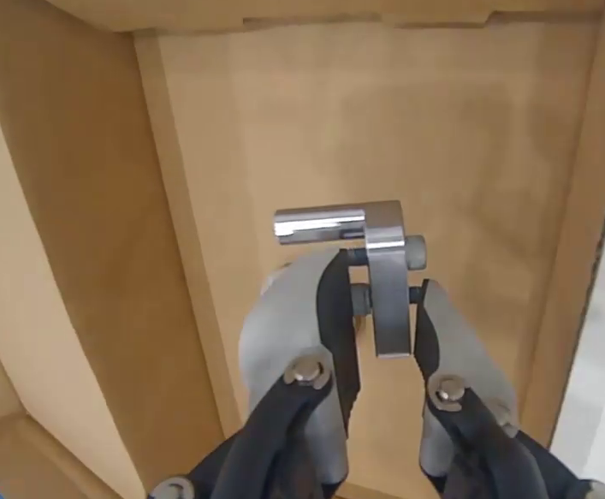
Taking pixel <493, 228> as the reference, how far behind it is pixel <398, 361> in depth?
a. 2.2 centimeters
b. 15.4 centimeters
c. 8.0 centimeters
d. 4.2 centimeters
d.
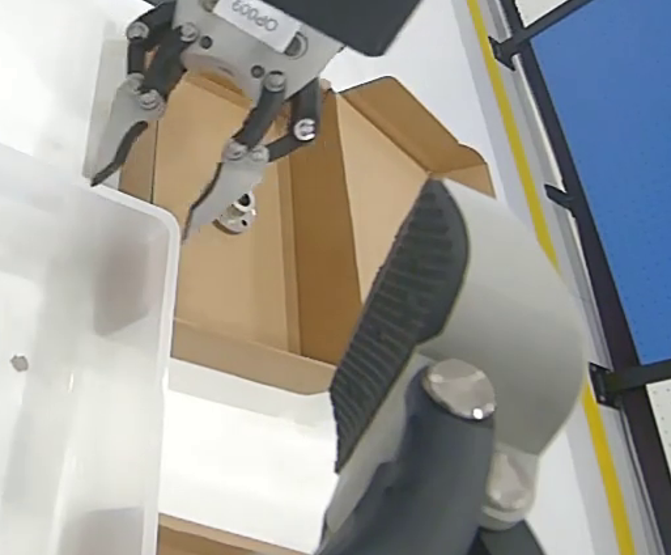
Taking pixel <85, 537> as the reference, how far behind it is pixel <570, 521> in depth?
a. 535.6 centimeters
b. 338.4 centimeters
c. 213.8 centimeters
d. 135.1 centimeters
d.
